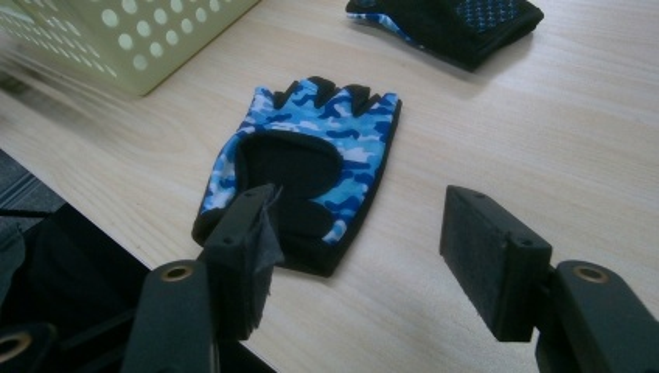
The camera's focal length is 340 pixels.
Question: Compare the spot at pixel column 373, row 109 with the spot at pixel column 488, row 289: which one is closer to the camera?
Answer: The spot at pixel column 488, row 289.

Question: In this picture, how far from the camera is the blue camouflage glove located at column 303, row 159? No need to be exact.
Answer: 18 cm.

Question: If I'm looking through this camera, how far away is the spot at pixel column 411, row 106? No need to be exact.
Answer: 20 cm.

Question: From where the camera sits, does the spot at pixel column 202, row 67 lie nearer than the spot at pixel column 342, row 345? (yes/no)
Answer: No.

